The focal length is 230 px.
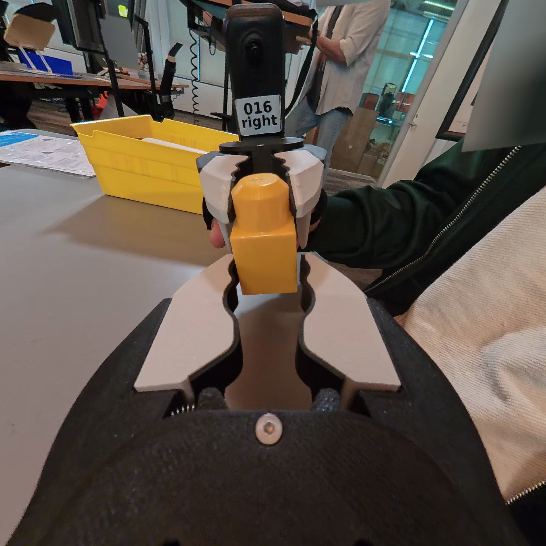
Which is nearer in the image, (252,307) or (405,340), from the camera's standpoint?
(405,340)

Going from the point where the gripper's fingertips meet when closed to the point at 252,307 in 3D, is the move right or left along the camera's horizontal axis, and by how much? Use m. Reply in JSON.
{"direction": "left", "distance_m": 0.022}

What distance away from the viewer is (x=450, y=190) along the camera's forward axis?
0.31 metres

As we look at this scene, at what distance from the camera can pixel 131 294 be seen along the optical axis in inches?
9.33

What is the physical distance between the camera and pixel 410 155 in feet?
10.51

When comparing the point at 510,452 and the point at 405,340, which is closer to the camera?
the point at 405,340

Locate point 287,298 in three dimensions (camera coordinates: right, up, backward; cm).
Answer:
(1.8, -3.1, -27.4)

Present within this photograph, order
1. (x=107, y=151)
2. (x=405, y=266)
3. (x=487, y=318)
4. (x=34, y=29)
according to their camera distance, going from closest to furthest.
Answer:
(x=487, y=318)
(x=405, y=266)
(x=107, y=151)
(x=34, y=29)

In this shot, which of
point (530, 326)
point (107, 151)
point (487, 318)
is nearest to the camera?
point (530, 326)

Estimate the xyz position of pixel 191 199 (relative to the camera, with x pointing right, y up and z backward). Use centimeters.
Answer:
(-13.6, 12.3, -38.1)

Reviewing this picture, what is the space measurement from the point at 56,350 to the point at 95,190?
33.2cm

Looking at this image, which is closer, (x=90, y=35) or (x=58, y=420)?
(x=58, y=420)

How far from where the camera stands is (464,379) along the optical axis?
20.5cm

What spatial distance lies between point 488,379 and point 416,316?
0.09 m

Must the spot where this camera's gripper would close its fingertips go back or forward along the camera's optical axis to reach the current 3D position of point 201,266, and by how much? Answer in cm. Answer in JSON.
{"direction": "forward", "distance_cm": 14.7}

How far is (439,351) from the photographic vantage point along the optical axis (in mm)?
237

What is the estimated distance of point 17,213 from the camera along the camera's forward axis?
1.011 feet

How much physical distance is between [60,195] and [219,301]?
441 millimetres

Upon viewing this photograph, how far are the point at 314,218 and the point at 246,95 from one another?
0.388 feet

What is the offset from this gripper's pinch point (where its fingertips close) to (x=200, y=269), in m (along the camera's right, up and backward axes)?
(-0.090, -0.005, -0.142)

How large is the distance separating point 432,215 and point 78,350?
0.42 metres

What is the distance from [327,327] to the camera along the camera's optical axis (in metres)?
0.08

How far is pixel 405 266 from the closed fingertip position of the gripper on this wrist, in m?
0.25

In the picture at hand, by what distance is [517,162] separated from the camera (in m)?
0.22

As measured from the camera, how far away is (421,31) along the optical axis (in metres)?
3.71

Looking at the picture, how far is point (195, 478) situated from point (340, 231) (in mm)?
302

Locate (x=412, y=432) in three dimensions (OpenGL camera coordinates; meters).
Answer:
(0.032, -0.037, -0.053)
